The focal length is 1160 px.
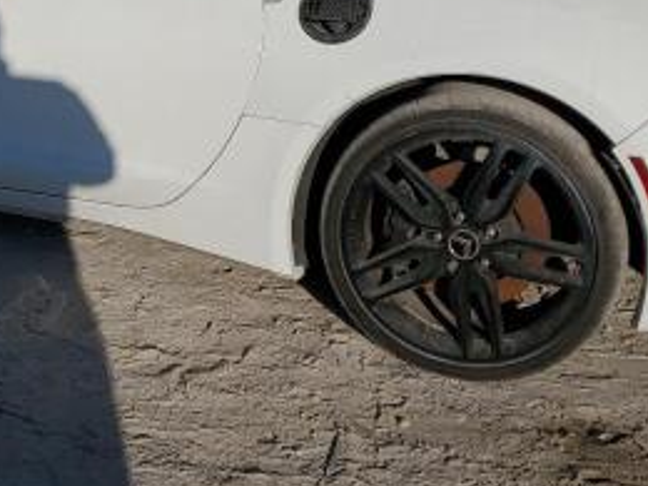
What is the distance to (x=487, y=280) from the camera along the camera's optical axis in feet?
10.0

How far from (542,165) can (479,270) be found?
12.5 inches

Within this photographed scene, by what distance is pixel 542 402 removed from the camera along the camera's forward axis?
3121mm

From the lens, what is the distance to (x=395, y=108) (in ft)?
9.88

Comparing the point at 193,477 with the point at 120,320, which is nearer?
the point at 193,477

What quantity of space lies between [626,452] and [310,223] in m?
0.97

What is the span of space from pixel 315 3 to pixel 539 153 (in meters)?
0.68

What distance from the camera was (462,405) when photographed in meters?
3.07

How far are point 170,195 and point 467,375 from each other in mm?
926

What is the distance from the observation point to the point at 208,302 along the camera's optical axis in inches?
136

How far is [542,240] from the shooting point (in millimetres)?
2996

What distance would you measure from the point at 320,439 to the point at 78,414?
23.1 inches

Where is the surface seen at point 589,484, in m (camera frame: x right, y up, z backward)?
(0.59, -0.54, -2.79)

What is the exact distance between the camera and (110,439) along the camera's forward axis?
2754 millimetres

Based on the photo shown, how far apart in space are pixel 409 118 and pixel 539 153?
1.07ft

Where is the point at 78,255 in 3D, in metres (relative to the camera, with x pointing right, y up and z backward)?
(-0.77, -0.04, -3.62)

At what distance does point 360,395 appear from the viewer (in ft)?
10.0

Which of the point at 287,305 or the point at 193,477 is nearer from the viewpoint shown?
the point at 193,477

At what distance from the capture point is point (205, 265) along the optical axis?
12.1 feet

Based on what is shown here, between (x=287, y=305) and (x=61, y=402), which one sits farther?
(x=287, y=305)

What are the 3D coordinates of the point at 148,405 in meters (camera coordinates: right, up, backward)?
(-0.44, -0.40, -2.91)
